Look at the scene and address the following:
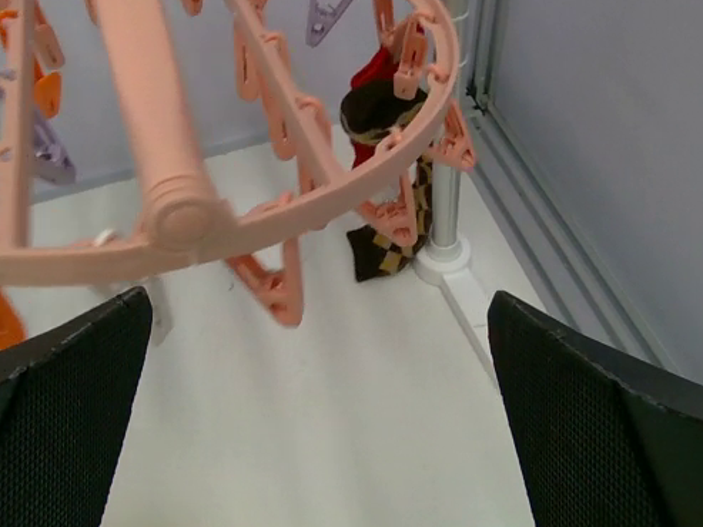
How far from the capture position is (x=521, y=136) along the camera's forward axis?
0.70 meters

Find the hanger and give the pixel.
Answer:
(133, 50)

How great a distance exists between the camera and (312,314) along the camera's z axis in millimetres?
559

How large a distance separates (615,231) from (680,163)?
124 millimetres

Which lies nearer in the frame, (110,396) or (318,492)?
(110,396)

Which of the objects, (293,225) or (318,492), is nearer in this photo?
(293,225)

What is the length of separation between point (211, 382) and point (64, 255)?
15.21 inches

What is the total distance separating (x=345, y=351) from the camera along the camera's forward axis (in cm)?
53.5

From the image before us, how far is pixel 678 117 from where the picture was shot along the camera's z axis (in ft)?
1.49

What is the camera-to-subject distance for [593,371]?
0.309 feet

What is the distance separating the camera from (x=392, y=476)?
0.47m

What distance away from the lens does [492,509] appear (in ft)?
1.49

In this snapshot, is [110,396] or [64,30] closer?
[110,396]

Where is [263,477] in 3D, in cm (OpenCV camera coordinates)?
(-7.5, 18.0, 47.5)

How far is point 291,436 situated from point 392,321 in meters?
0.14

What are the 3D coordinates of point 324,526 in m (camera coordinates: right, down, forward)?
(-0.022, 0.209, 0.453)

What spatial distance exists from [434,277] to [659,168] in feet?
0.72

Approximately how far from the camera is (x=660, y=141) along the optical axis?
48.1 centimetres
